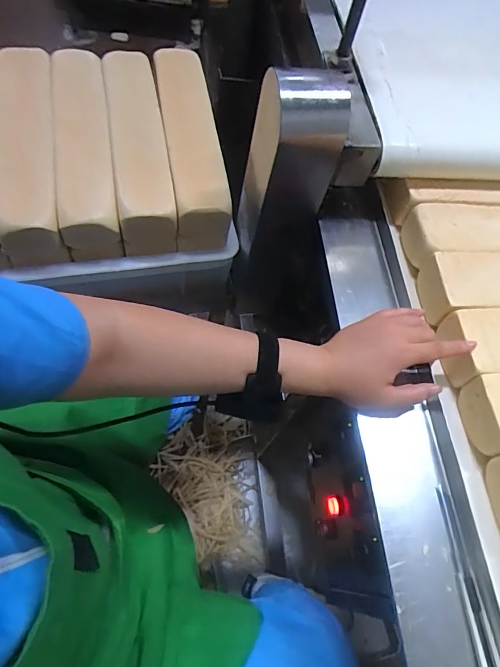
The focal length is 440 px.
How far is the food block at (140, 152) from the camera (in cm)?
59.8
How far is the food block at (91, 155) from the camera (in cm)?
57.6
